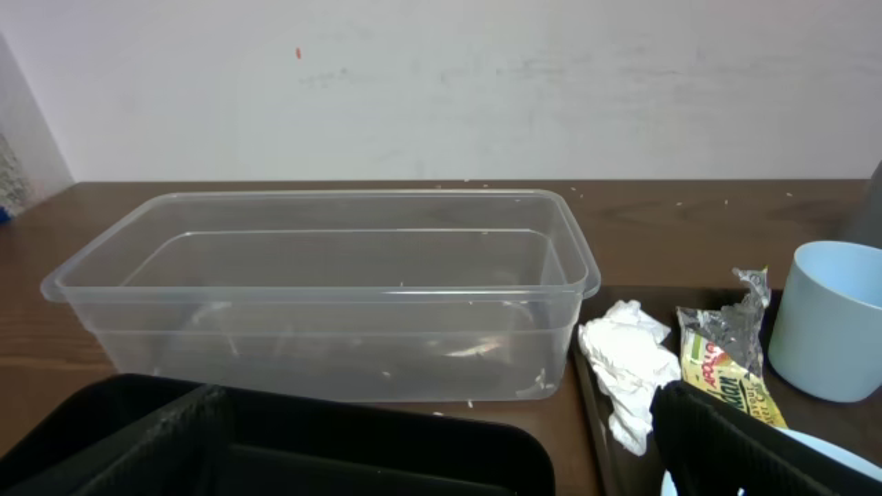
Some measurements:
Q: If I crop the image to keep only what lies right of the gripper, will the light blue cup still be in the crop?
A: yes
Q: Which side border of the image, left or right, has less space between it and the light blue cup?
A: right
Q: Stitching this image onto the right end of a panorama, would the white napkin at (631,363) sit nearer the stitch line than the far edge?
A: no
